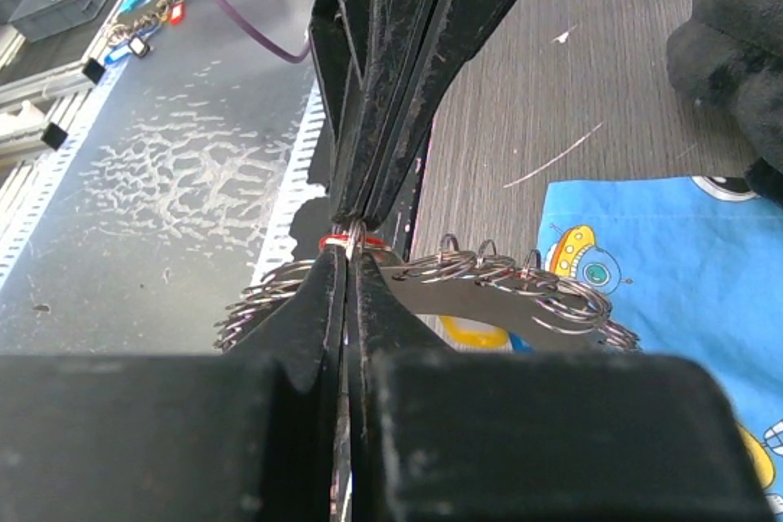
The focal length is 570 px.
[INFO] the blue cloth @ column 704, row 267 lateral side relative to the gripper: Right.
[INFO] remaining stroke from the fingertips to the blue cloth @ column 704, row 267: 8.4 cm.
